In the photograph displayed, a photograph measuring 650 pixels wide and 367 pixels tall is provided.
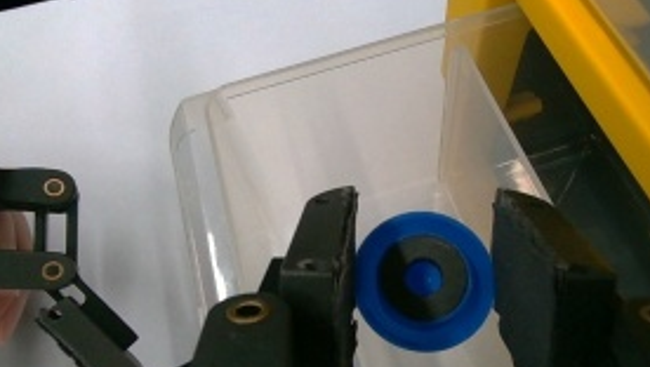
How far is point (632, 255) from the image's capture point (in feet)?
0.622

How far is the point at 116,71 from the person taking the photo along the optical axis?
0.932 feet

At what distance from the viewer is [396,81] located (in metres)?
0.148

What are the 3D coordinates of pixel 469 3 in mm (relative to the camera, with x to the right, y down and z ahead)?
(43, -53, 148)

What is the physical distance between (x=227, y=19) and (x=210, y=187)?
20.3 centimetres

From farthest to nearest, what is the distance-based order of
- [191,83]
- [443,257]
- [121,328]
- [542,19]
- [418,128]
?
[191,83]
[418,128]
[121,328]
[542,19]
[443,257]

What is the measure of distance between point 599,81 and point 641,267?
4.49 inches

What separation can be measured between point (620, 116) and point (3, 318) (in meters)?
0.177

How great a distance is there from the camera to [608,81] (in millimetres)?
105

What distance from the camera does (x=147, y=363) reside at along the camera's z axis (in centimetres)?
20.5

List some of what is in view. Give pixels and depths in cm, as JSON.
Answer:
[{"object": "blue wheel", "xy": [422, 281], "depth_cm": 8.4}]

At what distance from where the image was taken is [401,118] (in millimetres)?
166

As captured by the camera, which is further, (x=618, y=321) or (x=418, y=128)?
(x=418, y=128)

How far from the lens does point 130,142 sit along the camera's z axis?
10.22 inches

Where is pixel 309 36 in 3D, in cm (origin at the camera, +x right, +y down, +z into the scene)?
(-0.8, -8.1, 28.5)

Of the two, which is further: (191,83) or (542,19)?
(191,83)

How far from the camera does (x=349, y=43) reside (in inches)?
11.01

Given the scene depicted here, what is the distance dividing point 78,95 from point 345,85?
0.623ft
